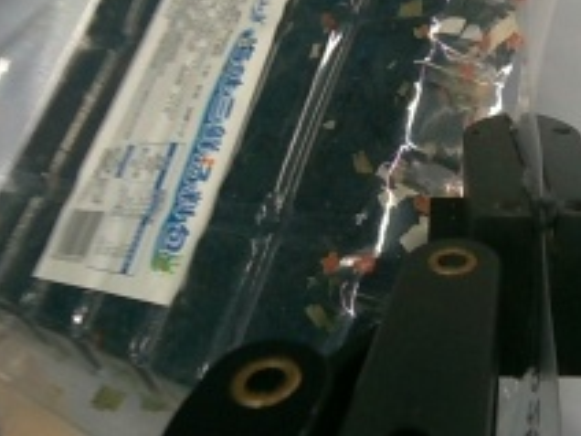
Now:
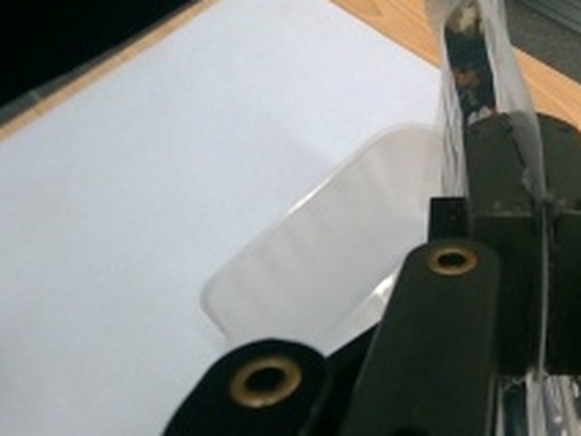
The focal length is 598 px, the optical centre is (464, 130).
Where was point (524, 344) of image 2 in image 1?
on the gripper
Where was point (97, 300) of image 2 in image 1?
out of view
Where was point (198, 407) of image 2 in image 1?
on the gripper
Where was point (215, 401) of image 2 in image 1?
on the gripper
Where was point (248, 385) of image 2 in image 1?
on the gripper
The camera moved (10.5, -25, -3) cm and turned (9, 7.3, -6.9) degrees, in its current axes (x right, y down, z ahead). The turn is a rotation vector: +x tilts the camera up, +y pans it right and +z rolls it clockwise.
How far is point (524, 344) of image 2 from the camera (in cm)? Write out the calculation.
In image 1: it moves with the camera, so can't triangulate
Depth by eye: about 8.3 cm
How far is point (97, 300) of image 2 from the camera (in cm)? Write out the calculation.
In image 1: out of view, so can't triangulate
Depth by eye: about 34.4 cm
